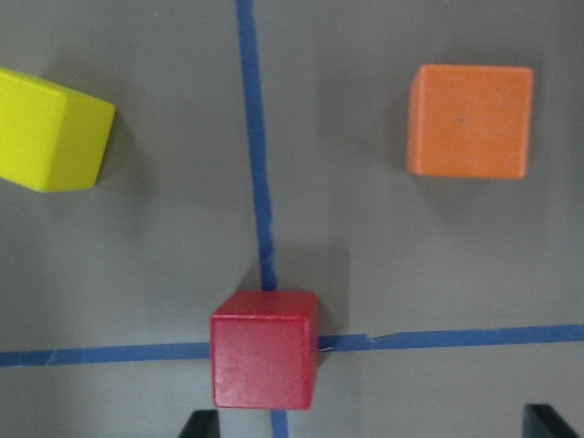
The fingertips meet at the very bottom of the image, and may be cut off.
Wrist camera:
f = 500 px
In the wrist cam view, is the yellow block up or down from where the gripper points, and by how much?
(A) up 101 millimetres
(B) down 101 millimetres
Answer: (A) up 101 millimetres
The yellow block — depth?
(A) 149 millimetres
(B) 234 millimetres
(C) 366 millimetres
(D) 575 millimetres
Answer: (B) 234 millimetres
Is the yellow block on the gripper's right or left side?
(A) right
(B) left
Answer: (B) left
